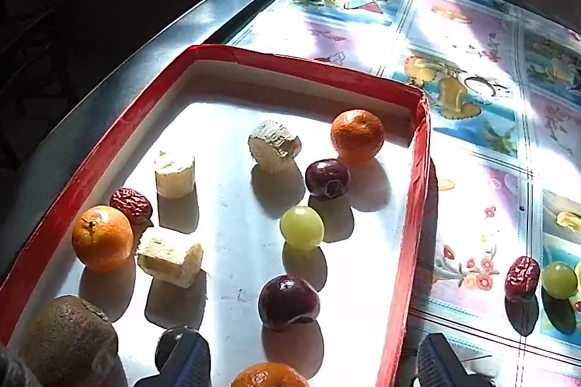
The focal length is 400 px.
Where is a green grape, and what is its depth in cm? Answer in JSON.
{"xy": [302, 227], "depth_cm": 21.8}
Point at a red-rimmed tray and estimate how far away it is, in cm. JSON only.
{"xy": [207, 100], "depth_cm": 30.1}
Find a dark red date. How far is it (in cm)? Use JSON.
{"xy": [523, 275], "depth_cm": 21.7}
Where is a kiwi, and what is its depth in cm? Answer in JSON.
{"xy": [69, 348], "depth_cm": 14.9}
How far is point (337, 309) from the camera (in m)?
0.213
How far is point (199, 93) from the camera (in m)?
0.305
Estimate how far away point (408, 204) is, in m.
0.243
